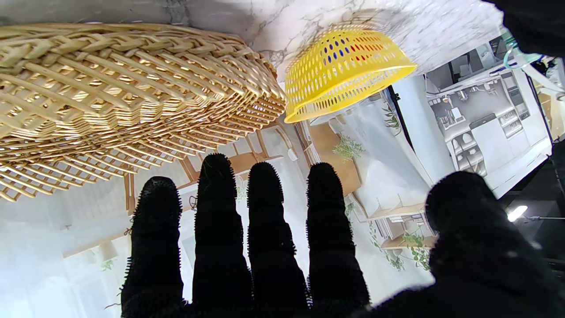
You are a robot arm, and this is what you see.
Quick one: depth of the spot at (460, 96)?
235.9cm
What is the depth value of the spot at (401, 163)?
122.1cm
The spot at (317, 89) from the spot at (330, 71), distance?
2.4cm
what depth is the spot at (330, 71) at
26.8cm
Is the spot at (299, 28) farther from the camera than the spot at (385, 164), or is it the other way around?
the spot at (385, 164)
